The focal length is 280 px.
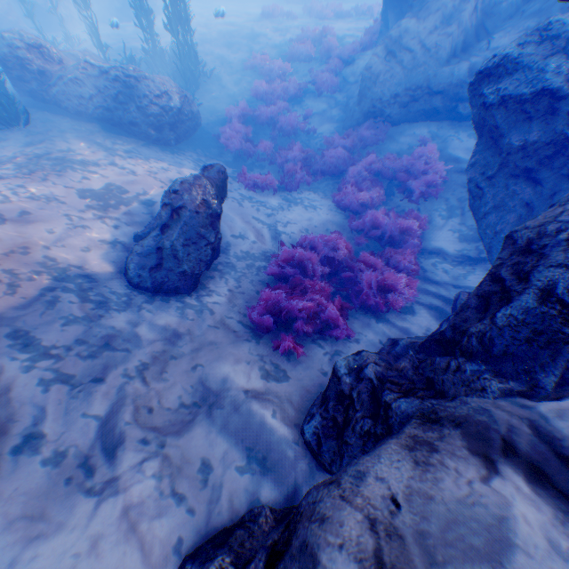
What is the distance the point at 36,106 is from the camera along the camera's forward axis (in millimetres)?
10047

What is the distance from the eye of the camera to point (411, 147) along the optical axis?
914cm

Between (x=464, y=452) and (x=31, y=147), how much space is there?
1110 centimetres

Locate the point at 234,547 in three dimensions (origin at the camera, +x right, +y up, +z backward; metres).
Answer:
(-0.38, -2.01, -2.18)

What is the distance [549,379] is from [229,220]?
674 cm

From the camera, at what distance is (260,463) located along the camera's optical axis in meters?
2.97

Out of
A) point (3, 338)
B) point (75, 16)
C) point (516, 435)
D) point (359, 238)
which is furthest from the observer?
point (75, 16)

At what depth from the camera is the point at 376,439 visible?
2637 mm

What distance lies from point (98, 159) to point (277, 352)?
24.8 feet

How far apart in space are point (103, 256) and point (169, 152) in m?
6.17

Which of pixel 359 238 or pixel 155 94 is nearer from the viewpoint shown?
pixel 359 238

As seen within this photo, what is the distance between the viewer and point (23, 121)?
358 inches

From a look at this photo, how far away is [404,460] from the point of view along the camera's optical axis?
1.89m

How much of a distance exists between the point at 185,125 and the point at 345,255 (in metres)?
8.50

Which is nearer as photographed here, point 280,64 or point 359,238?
point 359,238

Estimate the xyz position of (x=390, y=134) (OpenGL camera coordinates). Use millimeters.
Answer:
(3886, 5480, -10406)

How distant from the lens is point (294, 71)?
1519 centimetres

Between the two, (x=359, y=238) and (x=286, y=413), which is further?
(x=359, y=238)

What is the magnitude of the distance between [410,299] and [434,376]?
3.13 metres

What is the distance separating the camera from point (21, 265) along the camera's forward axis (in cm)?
427

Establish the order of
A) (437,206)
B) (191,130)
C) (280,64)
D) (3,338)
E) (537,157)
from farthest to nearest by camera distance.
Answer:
(280,64) → (191,130) → (437,206) → (537,157) → (3,338)

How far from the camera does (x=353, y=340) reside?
501 centimetres

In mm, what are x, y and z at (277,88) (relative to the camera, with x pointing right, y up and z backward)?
(-310, 9119, -13234)
